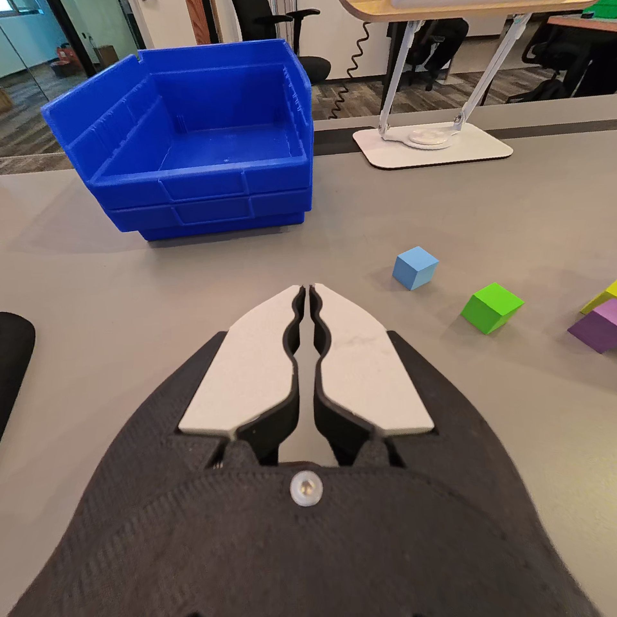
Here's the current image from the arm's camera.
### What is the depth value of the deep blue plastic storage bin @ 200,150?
395 mm, roughly.

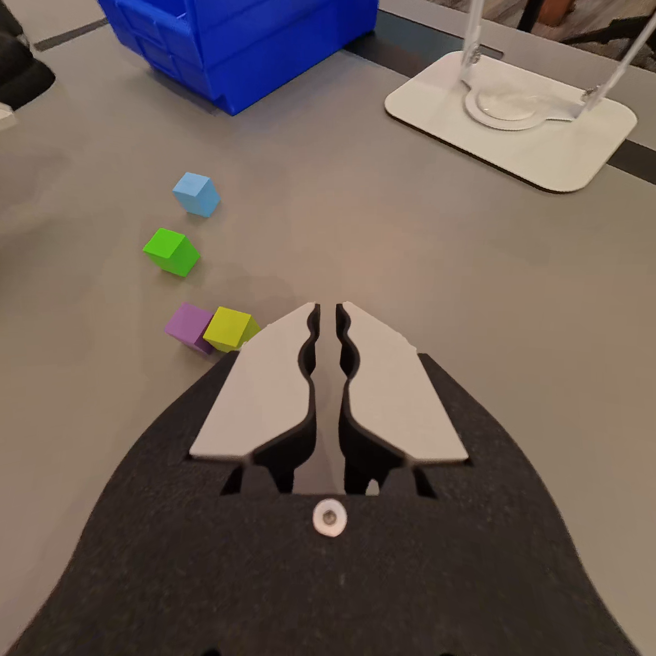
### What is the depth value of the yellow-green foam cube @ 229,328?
187 mm, roughly.

